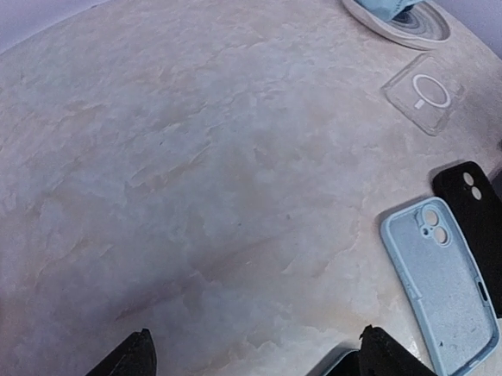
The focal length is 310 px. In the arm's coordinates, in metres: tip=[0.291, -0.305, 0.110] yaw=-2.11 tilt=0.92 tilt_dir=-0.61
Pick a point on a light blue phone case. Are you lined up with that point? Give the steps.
Light blue phone case: pixel (438, 272)
Where the gripper would land if lowered straight down: (242, 343)
Error right in the image ≈ 0.163 m
Error up in the image ≈ 0.041 m
Image right, in the arm's axes = (cos(yaw), sin(yaw)) = (cos(-2.11), sin(-2.11)) = (-0.513, -0.858)
Image up, in the arm's axes = (-sin(yaw), cos(yaw)) = (0.858, -0.513)
Move = error right * image right + error up * image up = 0.163 * (-0.513, -0.858) + 0.041 * (0.858, -0.513) = (-0.048, -0.161) m
Goal = tip + move = (0.291, -0.305) + (-0.048, -0.161) = (0.243, -0.466) m
Distance to move = sqrt((-0.048)^2 + (-0.161)^2) = 0.168 m
Lined up (within 0.02 m)? 0.168 >= 0.02, so no
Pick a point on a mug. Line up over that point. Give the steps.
Mug: pixel (385, 4)
Where the gripper would land if lowered straight down: (242, 343)
Error right in the image ≈ 0.180 m
Error up in the image ≈ 0.365 m
Image right, in the arm's axes = (cos(yaw), sin(yaw)) = (cos(-2.11), sin(-2.11)) = (-0.513, -0.858)
Image up, in the arm's axes = (-sin(yaw), cos(yaw)) = (0.858, -0.513)
Move = error right * image right + error up * image up = 0.180 * (-0.513, -0.858) + 0.365 * (0.858, -0.513) = (0.221, -0.342) m
Goal = tip + move = (0.291, -0.305) + (0.221, -0.342) = (0.512, -0.647) m
Distance to move = sqrt(0.221^2 + (-0.342)^2) = 0.407 m
Lined up to begin with (within 0.02 m)? 0.407 >= 0.02, so no
